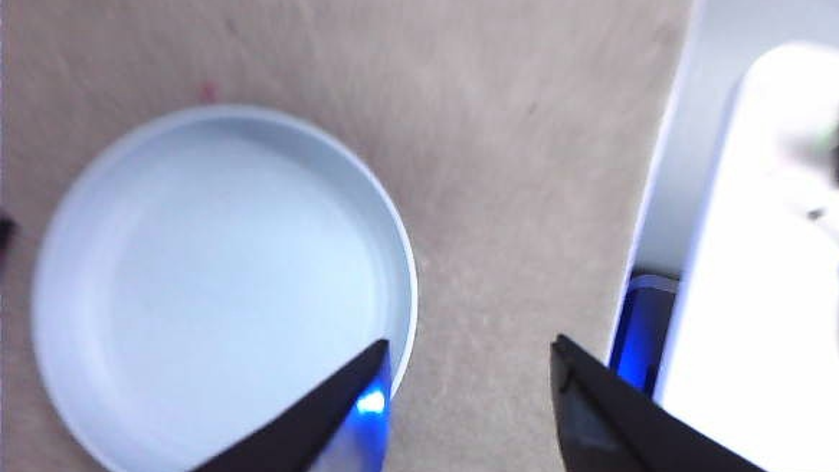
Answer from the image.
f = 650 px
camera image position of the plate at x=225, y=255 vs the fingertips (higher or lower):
higher
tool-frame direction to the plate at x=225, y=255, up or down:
down
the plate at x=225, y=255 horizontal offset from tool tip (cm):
13.6 left
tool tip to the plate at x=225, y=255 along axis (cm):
21.8
